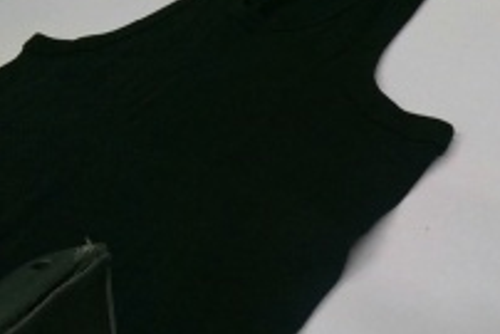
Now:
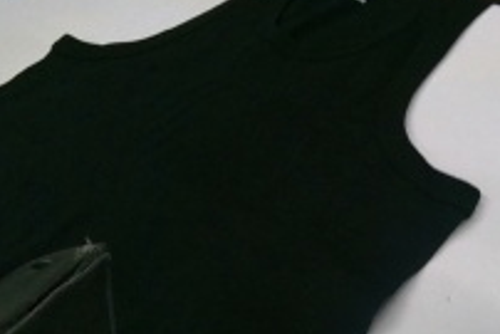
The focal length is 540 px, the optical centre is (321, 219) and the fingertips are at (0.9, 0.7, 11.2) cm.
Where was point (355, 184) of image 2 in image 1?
[327, 134]
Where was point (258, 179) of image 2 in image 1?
[230, 140]
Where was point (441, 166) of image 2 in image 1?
[413, 109]
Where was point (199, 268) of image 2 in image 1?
[172, 225]
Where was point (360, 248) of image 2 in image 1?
[334, 190]
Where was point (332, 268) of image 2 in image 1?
[307, 211]
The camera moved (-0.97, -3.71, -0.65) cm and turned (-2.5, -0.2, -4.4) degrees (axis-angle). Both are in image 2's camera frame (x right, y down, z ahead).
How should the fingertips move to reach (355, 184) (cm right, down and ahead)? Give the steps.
Match in image 1: (327, 134)
Lens distortion: small
Corrected for the turn = (327, 134) rotated by (2.5, 0.2, 4.4) degrees = (336, 110)
Disparity in y = 110 - 184 = -74 px
Pixels from centre = 110 - 219 = -109 px
Depth = (focal length * move down - pixels from centre * move ahead) / disparity = (540 * (-3.71) - (-109) * (-0.65)) / (-74) = (-2003.4 - 70.85) / (-74) = -2074.25 / (-74) = 28.0 cm
Right of the camera = (x - centre x) * depth / focal length = (355 - 321) * 28.0 / 540 = 1.8 cm
Down from the camera = (y - centre y) * depth / focal length = (184 - 219) * 28.0 / 540 = -1.8 cm
From the fingertips = (right, down, depth) - fingertips = (1.8, -1.8, 28.0) - (0.9, 0.7, 11.2) = (0.9, -2.5, 16.8) cm
Would the fingertips close on that exact spot? no
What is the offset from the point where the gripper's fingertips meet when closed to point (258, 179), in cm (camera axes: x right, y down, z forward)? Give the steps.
Match in image 1: (230, 140)
Lens distortion: small
Corrected for the turn = (230, 140) rotated by (2.5, 0.2, 4.4) degrees = (239, 109)
Disparity in y = 109 - 179 = -70 px
Pixels from centre = 109 - 219 = -110 px
Depth = (focal length * move down - pixels from centre * move ahead) / disparity = (540 * (-3.71) - (-110) * (-0.65)) / (-70) = (-2003.4 - 71.5) / (-70) = -2074.9 / (-70) = 29.6 cm
Right of the camera = (x - centre x) * depth / focal length = (258 - 321) * 29.6 / 540 = -3.5 cm
Down from the camera = (y - centre y) * depth / focal length = (179 - 219) * 29.6 / 540 = -2.2 cm
From the fingertips = (right, down, depth) - fingertips = (-3.5, -2.2, 29.6) - (0.9, 0.7, 11.2) = (-4.4, -2.9, 18.4) cm
Would the fingertips close on that exact spot? no
